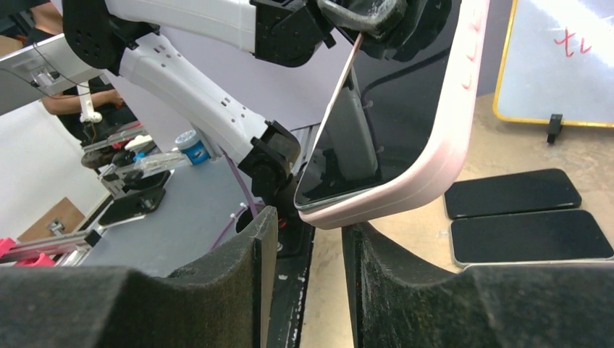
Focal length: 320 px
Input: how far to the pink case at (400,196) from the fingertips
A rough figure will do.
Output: 7cm
